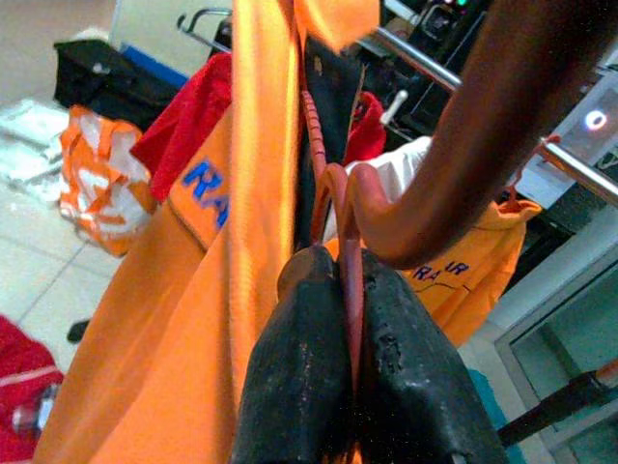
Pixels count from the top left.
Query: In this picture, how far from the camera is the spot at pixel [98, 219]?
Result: 40.6 inches.
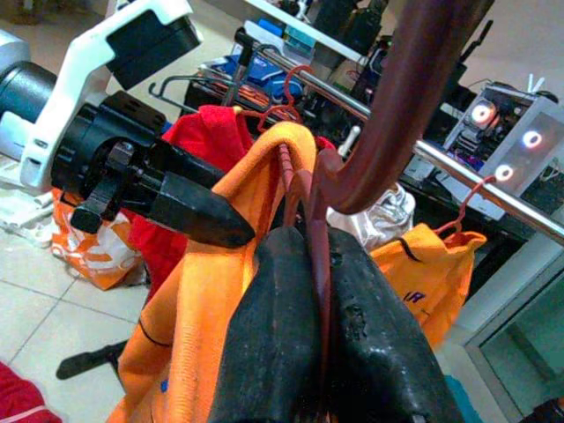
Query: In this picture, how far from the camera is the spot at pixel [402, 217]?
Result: 23.1 inches.
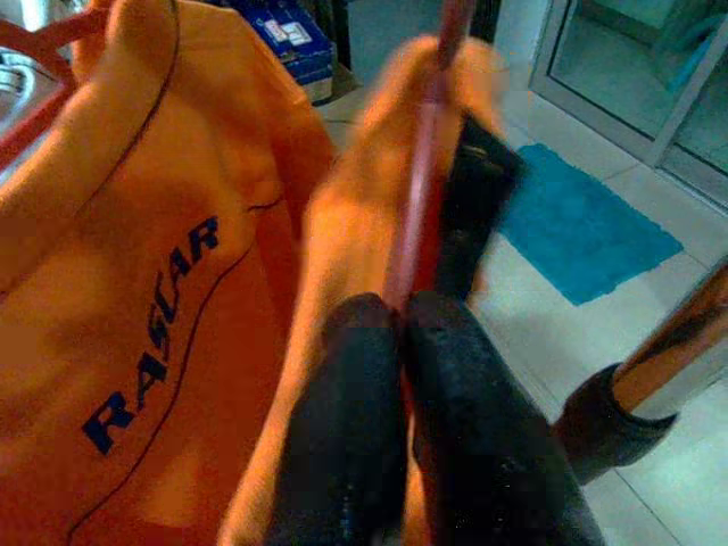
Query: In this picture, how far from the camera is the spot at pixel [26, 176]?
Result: 6.0 inches.
